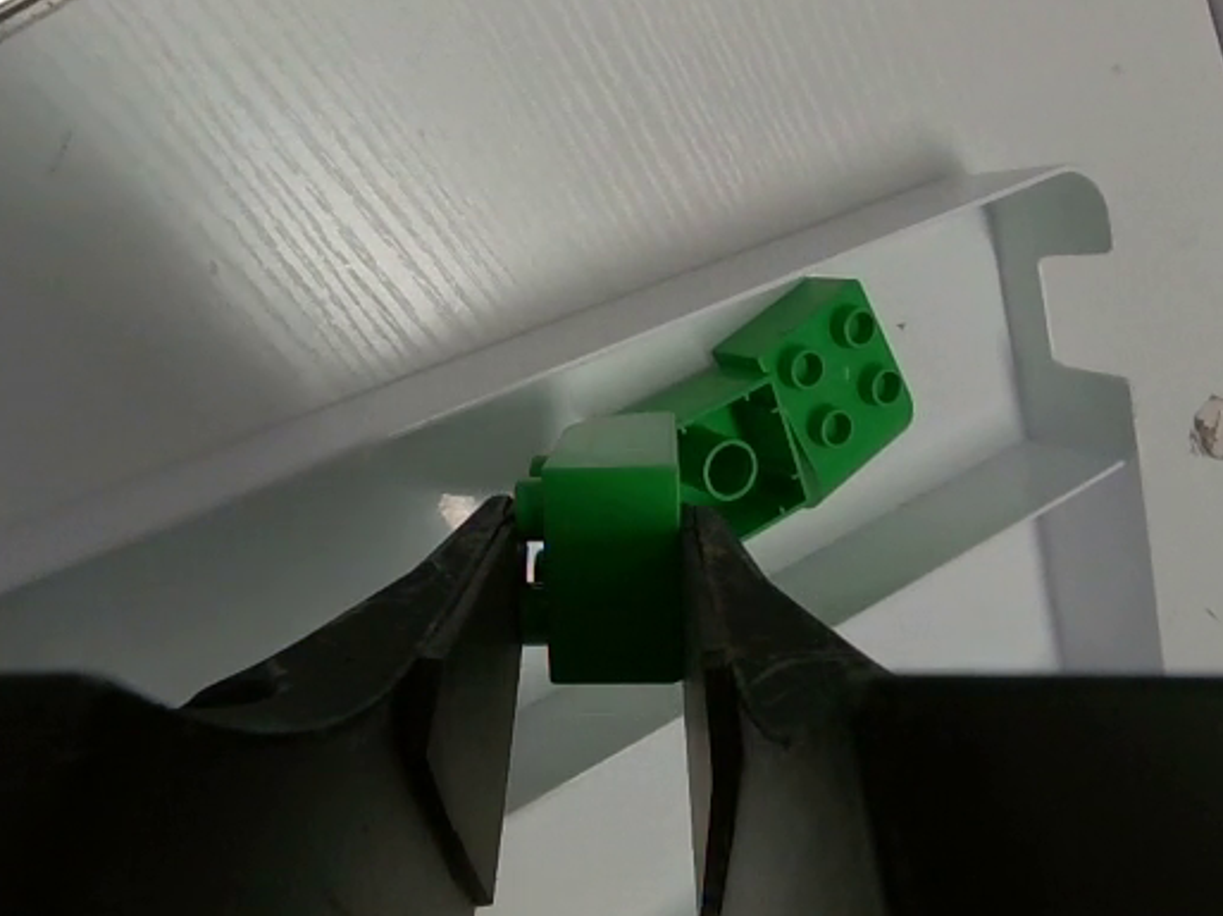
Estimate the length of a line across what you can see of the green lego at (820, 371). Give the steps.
Real size ≈ 4.2 cm
Endpoints: (776, 304), (874, 454)
Apparent size = √((874 − 776)² + (454 − 304)²) = 179 px
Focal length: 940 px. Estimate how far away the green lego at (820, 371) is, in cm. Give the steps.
Depth = focal length × real size ÷ apparent size = 940 × 4.2 ÷ 179 = 22.1 cm
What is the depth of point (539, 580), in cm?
13.6
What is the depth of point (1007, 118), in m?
0.247
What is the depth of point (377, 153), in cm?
17.9
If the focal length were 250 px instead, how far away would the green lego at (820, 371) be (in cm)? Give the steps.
Depth = focal length × real size ÷ apparent size = 250 × 4.2 ÷ 179 = 5.9 cm
